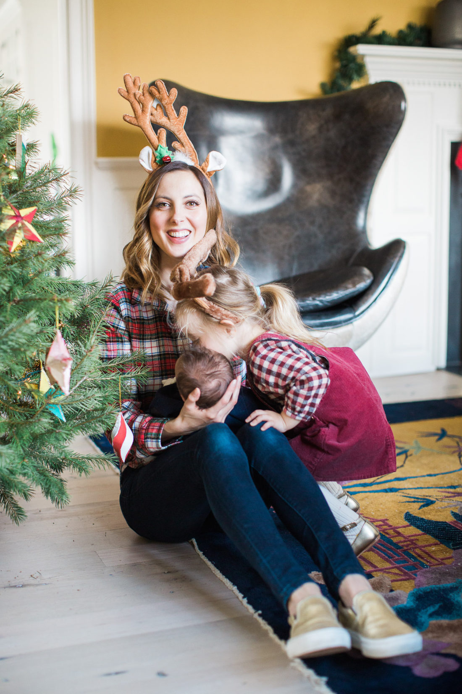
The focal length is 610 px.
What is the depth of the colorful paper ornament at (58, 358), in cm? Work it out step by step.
Edges: (58, 329), (67, 395)
Actual size ≈ 11.8 cm
Size in the image = √((67 − 58)² + (395 − 329)²) = 67 px
Distance = focal length × actual size ÷ size in the image = 610 × 11.8 ÷ 67 = 107.4 cm
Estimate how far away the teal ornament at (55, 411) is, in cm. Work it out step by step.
Edges: (47, 405), (65, 419)
Actual size ≈ 4.6 cm
Size in the image = √((65 − 47)² + (419 − 405)²) = 23 px
Distance = focal length × actual size ÷ size in the image = 610 × 4.6 ÷ 23 = 122.0 cm
